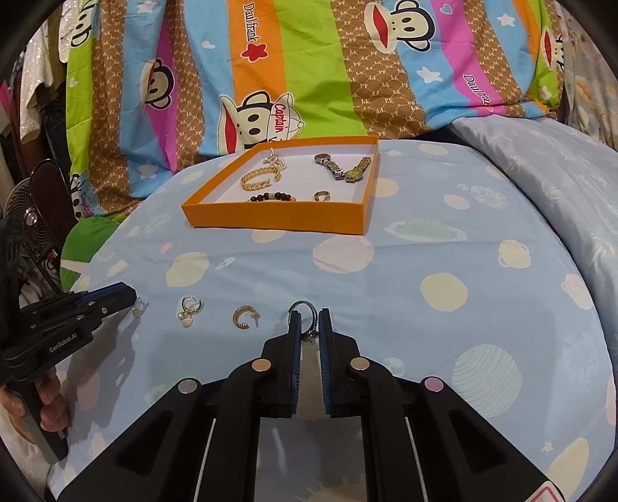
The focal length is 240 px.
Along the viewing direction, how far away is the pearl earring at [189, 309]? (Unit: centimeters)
About 17.7 centimetres.

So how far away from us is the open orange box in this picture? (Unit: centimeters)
About 22.5 centimetres.

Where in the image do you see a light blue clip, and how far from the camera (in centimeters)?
Not visible.

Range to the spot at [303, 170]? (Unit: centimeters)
About 32.6 centimetres.

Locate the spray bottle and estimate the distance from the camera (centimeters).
Not in view.

